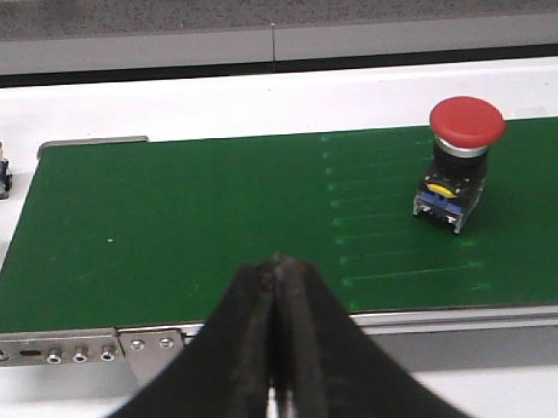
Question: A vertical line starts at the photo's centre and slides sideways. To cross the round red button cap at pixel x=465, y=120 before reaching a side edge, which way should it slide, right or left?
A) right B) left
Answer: A

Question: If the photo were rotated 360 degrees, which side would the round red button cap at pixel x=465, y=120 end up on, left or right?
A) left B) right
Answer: B

